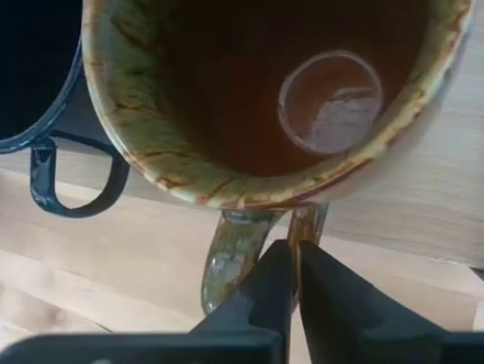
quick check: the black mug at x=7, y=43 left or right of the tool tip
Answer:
left
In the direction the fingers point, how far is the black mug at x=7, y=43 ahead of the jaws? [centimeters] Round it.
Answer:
11
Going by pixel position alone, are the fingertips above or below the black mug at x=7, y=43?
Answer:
below
